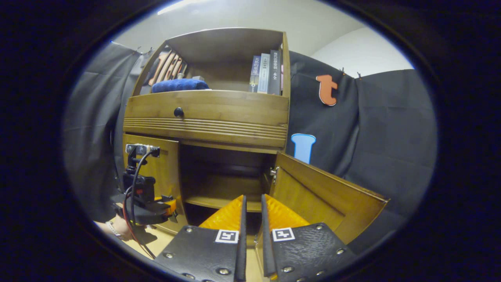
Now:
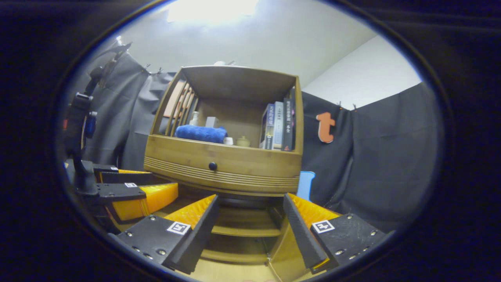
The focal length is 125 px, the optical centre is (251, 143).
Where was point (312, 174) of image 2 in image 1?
[312, 138]
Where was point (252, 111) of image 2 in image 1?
[241, 70]
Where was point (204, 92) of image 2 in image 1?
[190, 56]
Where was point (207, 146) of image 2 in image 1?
[176, 94]
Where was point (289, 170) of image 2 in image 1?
[271, 115]
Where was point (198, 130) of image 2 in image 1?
[171, 82]
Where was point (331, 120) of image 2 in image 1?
[333, 83]
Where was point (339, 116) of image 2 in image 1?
[343, 81]
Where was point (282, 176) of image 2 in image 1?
[262, 122]
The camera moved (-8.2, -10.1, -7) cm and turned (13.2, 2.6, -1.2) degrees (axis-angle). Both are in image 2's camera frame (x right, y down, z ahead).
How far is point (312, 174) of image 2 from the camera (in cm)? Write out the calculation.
In image 1: (312, 138)
Lens distortion: too large to triangulate
Depth ≈ 72.7 cm
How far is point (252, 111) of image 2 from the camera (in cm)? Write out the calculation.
In image 1: (241, 70)
Lens distortion: too large to triangulate
Depth ≈ 80.1 cm
